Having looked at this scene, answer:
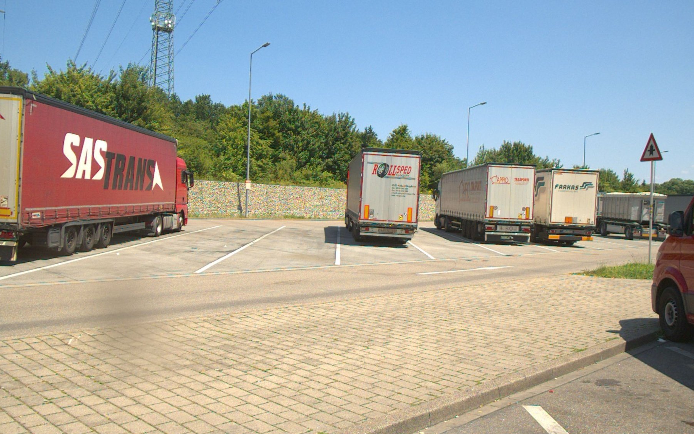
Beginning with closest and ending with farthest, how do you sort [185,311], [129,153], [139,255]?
[185,311], [139,255], [129,153]

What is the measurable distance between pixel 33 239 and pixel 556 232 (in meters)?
26.0

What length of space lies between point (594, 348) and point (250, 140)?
159ft

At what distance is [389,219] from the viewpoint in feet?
87.5

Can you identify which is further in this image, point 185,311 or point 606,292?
point 606,292

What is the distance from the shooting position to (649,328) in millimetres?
8181

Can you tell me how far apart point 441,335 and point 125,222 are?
1887 centimetres

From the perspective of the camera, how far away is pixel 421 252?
80.1 ft

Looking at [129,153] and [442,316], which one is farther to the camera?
[129,153]

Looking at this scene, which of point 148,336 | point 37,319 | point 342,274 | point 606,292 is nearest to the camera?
point 148,336

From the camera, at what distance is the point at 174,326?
7.33 m

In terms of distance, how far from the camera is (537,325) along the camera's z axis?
8235mm

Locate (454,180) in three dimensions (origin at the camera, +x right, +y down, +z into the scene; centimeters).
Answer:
(705, -226, 4085)

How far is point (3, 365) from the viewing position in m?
5.45

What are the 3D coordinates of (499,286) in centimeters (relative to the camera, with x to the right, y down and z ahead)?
(299, 130, 1224)

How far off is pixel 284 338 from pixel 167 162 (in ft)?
69.5

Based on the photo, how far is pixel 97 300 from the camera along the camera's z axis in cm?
1043

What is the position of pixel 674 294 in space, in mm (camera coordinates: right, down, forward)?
(4296, 967, 8161)

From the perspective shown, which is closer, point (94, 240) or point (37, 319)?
point (37, 319)

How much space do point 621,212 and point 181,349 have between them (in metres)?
47.2

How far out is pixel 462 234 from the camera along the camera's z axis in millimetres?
37535

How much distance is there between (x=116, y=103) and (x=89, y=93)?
1933 mm

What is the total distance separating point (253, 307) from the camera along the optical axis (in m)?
9.63
